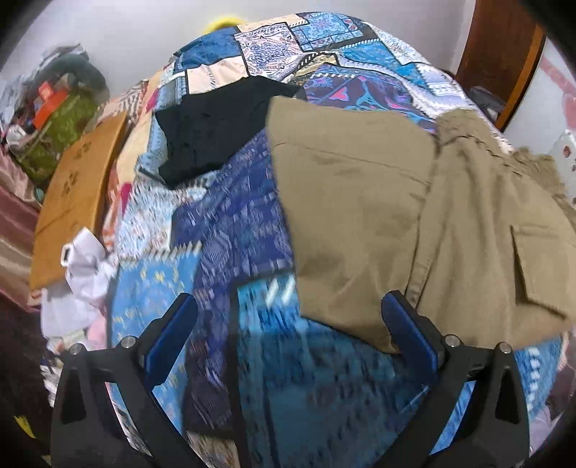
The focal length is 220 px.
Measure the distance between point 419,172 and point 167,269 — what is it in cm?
24.8

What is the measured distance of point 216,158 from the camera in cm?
30.0

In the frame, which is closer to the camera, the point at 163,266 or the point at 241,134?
the point at 163,266

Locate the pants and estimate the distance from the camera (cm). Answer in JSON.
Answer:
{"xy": [360, 202], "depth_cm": 11.9}

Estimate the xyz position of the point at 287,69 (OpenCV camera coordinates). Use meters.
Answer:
(-0.004, -0.375, 0.411)

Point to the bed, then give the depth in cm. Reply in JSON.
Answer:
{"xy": [223, 223], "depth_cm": 18.1}

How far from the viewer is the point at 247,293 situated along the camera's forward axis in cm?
13.1

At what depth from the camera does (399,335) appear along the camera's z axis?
0.078 m

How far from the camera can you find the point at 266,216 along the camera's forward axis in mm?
161

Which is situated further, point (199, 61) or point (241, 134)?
point (199, 61)

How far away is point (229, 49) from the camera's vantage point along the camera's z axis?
443 millimetres

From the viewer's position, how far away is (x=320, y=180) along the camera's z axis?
0.422ft

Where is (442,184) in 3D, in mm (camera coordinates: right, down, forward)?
(98, -30, 114)

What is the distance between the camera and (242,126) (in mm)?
332

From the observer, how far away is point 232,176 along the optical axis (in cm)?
23.5

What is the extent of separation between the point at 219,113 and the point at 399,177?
371mm

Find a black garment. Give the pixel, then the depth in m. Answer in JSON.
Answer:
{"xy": [216, 133], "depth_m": 0.332}

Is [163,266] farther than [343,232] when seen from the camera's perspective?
Yes

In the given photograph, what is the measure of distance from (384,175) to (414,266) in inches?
2.21

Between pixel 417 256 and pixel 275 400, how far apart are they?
0.344 ft
